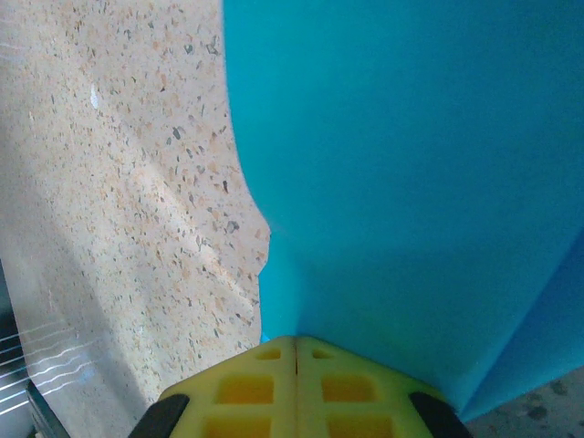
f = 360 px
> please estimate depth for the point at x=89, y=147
17.5 cm.
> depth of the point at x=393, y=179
6.6 cm.
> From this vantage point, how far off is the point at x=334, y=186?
7.6 cm.
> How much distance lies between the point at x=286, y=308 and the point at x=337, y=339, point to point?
1.7 cm.
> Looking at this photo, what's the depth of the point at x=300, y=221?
8.5 cm.
